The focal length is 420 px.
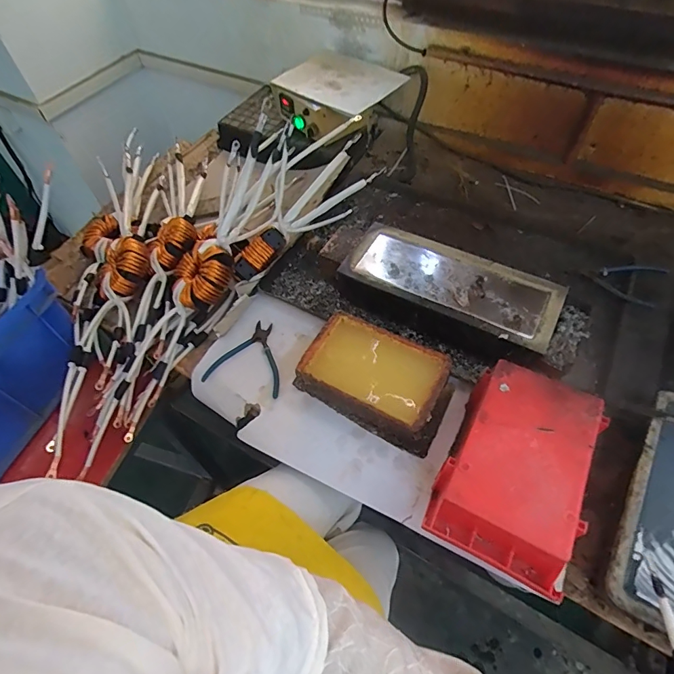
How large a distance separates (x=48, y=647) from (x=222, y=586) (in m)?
0.097

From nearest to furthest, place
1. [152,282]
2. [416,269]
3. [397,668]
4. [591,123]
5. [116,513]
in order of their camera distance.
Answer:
[116,513] < [397,668] < [416,269] < [152,282] < [591,123]

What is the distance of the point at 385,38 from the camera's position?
947mm

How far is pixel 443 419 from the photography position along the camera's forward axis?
2.077 ft

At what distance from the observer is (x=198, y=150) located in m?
1.054

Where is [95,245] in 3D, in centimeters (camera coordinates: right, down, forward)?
(-48.5, -18.3, 84.8)

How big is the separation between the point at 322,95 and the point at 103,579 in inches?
38.76

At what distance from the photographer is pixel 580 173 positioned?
95.3 centimetres

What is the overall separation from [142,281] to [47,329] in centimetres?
17.1

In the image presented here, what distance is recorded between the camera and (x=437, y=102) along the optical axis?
39.07 inches

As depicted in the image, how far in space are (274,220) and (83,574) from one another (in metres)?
0.701

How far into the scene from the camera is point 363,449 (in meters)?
0.615

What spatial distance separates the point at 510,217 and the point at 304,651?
85.9cm

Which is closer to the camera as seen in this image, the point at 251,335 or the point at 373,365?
the point at 373,365

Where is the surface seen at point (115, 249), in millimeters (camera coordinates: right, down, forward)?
(-412, -162, 785)

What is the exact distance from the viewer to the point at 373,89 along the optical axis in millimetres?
942

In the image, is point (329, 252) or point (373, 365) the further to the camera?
point (329, 252)

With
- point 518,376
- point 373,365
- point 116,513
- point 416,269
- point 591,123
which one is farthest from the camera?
point 591,123

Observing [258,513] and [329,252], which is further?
[329,252]

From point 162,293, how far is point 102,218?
0.890 feet

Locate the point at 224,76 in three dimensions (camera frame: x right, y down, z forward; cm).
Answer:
(-33.3, -77.2, 125.2)

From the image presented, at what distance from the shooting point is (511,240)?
33.26 inches

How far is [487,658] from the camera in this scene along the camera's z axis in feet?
3.610
